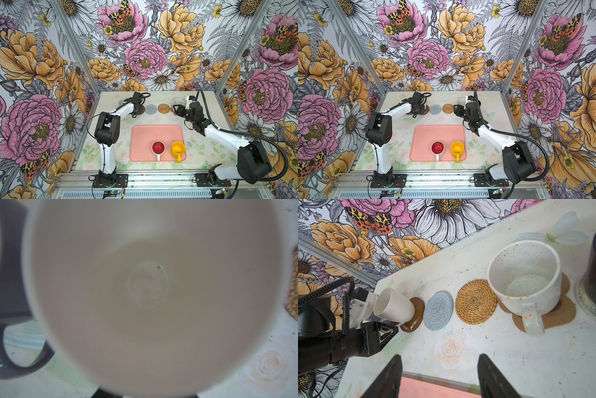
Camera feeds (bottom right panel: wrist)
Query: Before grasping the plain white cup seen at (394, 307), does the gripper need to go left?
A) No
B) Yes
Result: B
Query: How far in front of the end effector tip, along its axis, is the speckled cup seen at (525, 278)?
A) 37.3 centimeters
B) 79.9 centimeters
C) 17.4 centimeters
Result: C
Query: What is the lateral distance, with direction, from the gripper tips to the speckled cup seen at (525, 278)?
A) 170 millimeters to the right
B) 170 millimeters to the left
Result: A
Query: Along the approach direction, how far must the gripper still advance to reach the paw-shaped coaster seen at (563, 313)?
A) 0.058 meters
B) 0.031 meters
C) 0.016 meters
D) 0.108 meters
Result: D
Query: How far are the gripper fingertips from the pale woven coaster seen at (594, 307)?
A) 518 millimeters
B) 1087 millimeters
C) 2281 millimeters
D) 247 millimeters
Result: D
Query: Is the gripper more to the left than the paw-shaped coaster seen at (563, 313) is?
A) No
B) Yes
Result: B
